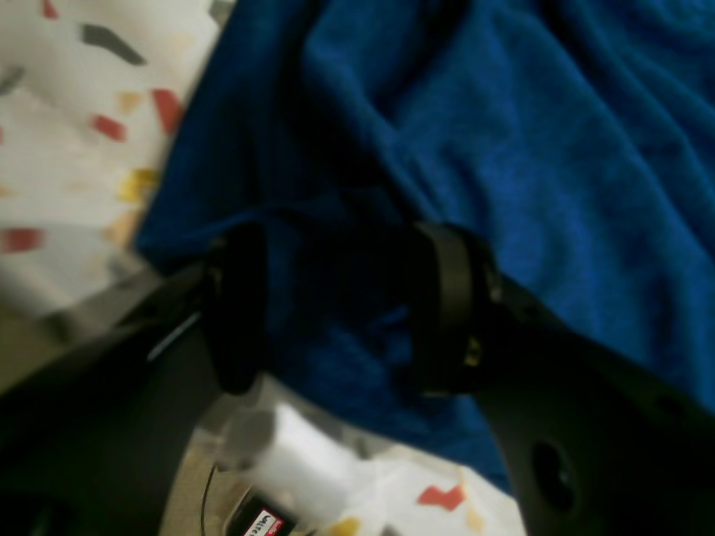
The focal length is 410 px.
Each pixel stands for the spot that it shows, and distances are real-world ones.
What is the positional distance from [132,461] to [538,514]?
0.235ft

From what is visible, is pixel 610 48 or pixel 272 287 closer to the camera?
pixel 272 287

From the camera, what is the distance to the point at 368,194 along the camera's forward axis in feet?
0.384

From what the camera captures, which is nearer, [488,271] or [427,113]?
[488,271]

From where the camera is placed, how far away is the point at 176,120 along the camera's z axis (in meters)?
0.127

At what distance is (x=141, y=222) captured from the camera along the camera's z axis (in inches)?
4.86

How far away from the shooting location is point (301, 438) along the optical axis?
0.125m

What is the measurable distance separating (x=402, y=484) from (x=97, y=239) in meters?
0.124

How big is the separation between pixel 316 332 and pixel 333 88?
0.238 ft

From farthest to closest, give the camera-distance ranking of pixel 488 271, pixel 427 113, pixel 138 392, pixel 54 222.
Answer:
pixel 427 113 → pixel 54 222 → pixel 488 271 → pixel 138 392

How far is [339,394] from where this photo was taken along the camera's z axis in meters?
0.124

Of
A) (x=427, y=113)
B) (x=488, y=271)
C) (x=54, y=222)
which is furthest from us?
(x=427, y=113)

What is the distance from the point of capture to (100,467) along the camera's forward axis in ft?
0.188

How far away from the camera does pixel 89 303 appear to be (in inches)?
4.33

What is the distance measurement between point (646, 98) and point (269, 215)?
5.53 inches

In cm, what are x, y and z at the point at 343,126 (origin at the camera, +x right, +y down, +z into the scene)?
(-0.4, -4.1, 11.9)

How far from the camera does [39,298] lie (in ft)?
0.343

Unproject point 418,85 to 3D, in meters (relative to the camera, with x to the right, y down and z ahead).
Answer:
(0.020, -0.061, 0.137)

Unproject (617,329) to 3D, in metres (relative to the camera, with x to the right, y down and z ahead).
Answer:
(0.095, 0.022, 0.150)

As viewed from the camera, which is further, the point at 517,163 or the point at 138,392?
the point at 517,163

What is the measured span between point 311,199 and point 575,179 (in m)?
0.096

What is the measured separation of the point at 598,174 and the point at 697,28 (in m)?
0.068

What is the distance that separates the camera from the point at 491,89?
0.140 m
